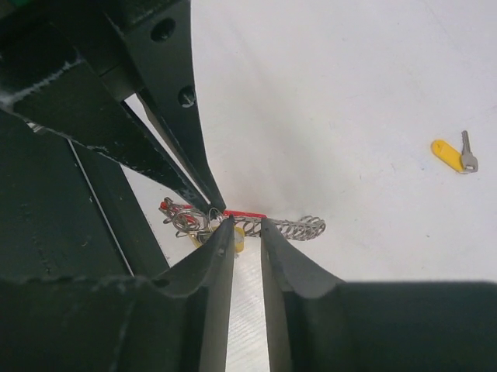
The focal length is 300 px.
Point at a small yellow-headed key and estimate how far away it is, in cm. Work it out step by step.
Position in the image: (444, 151)
Opposite edges: (432, 142), (461, 164)
Size in the image = √((461 − 432)² + (164 − 142)²) = 36 px
Physical size ≈ 4.2 cm
Depth = focal length × physical size / size in the image = 300 × 4.2 / 36 = 35.0 cm
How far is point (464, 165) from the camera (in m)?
0.35
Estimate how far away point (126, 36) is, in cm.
7.9
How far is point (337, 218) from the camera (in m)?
0.33
